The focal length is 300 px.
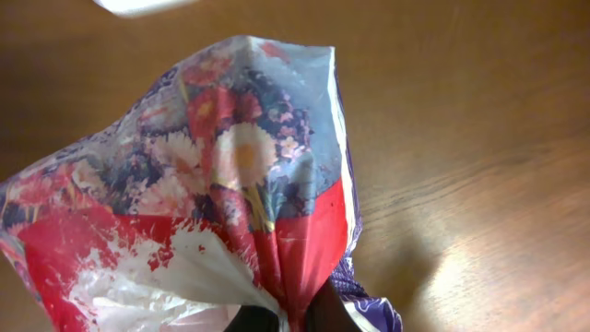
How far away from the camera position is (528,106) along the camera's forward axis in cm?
40.0

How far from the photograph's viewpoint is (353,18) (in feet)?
1.06

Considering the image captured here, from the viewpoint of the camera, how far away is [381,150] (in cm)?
34.4

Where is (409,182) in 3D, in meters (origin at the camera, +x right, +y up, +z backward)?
(0.135, -0.019, -0.357)

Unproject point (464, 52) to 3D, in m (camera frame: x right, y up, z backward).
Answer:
(0.206, 0.141, -0.365)

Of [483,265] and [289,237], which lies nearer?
[289,237]

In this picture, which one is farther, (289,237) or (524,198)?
(524,198)

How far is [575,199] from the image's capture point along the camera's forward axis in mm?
437

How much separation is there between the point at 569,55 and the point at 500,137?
163mm

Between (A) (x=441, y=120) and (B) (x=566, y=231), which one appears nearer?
(A) (x=441, y=120)

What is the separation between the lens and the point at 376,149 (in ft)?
1.12

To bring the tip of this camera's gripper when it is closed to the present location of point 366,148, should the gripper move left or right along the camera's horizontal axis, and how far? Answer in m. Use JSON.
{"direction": "right", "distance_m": 0.080}

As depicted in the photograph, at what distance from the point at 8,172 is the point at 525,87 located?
1.906ft

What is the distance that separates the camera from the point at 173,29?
0.909 feet

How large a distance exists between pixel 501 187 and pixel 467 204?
60mm

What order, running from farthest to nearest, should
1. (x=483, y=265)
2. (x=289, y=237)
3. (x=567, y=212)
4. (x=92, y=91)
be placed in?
(x=567, y=212)
(x=483, y=265)
(x=92, y=91)
(x=289, y=237)

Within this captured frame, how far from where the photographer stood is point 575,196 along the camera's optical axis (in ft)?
1.43

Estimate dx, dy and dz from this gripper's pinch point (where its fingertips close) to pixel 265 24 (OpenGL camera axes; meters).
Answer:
(-0.030, 0.176, -0.204)

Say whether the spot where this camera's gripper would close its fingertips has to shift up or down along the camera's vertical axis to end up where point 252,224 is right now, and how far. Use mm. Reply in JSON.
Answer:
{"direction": "up", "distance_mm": 22}

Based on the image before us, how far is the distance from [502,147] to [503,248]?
0.14 meters

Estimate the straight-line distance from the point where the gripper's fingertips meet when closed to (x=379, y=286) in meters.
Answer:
0.30

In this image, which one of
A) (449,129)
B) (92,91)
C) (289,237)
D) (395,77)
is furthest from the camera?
(449,129)

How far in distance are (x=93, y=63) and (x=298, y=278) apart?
29.2cm

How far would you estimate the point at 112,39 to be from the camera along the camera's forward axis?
0.26 m

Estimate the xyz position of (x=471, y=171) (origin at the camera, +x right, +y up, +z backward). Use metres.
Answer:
(0.224, -0.006, -0.381)

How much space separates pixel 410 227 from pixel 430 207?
3.6 cm

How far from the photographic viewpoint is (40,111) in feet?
0.83
